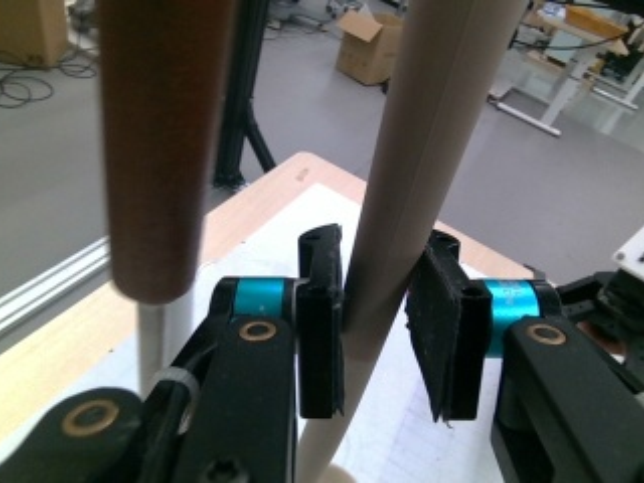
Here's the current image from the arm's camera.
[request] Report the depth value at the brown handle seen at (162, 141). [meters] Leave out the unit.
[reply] 0.069
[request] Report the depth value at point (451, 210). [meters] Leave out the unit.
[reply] 2.008
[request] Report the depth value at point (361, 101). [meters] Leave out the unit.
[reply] 2.676
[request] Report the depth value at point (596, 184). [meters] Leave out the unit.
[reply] 2.750
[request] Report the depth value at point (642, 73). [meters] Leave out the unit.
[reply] 4.410
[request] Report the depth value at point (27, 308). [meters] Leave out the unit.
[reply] 1.068
